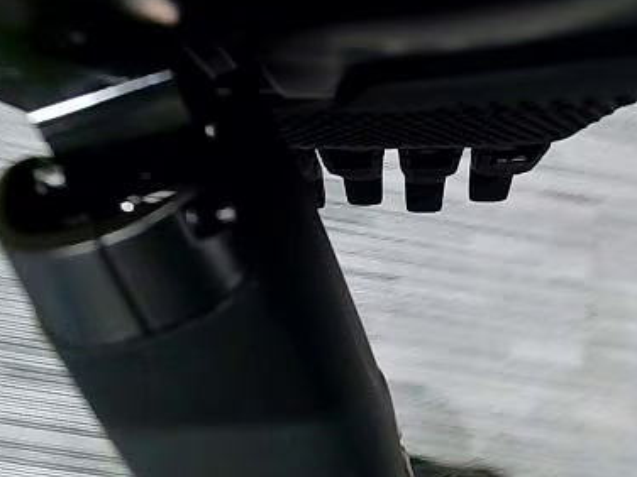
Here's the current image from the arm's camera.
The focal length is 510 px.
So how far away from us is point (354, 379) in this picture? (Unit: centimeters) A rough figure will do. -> 7 cm
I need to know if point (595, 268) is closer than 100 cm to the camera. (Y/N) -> Y
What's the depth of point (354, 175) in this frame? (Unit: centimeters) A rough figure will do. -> 13 cm
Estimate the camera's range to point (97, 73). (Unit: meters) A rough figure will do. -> 0.06 m
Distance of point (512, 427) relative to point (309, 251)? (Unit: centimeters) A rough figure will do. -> 60 cm
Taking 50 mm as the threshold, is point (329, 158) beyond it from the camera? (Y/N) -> Y
